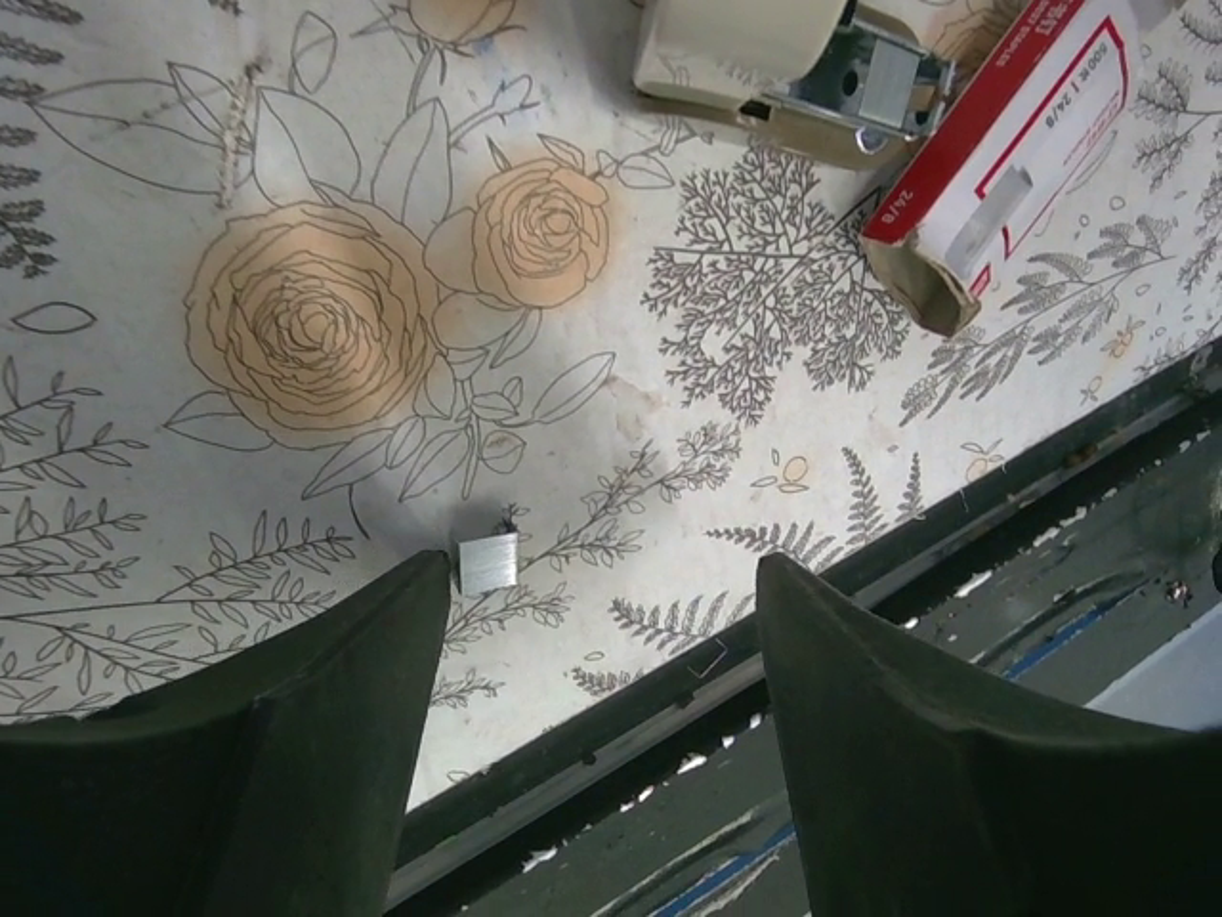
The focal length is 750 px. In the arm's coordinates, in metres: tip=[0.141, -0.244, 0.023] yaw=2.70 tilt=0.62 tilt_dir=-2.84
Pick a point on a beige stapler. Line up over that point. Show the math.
Beige stapler: at (829, 77)
Spot straight below the gripper: (564, 525)
Error right in the image ~ 0.042 m
Error up in the image ~ 0.086 m
Image right, in the arm's axes = (cos(yaw), sin(yaw)) = (cos(2.70), sin(2.70)) = (-0.904, 0.427)
Image up, in the arm's axes = (-sin(yaw), cos(yaw)) = (-0.427, -0.904)
Move = error right * image right + error up * image up = 0.042 * (-0.904, 0.427) + 0.086 * (-0.427, -0.904) = (-0.075, -0.060) m
New position = tip + move = (0.141, -0.244) + (-0.075, -0.060) = (0.066, -0.304) m
Length of the move = sqrt((-0.075)**2 + (-0.060)**2) = 0.096 m
Already lined up (within 0.02 m)? 0.096 >= 0.02, so no
